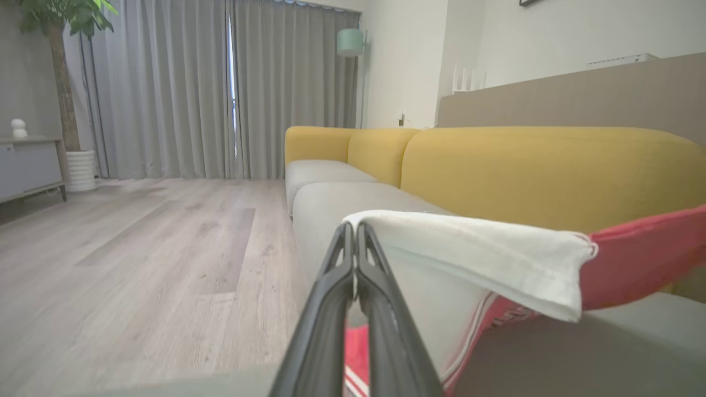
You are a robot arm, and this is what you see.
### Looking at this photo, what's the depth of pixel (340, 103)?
around 3.42 meters

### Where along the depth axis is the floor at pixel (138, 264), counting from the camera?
around 1.18 meters

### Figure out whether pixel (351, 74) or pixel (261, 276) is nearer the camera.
pixel (261, 276)

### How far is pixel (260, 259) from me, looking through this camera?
around 1.30 meters

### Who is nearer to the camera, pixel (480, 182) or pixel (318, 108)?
pixel (480, 182)

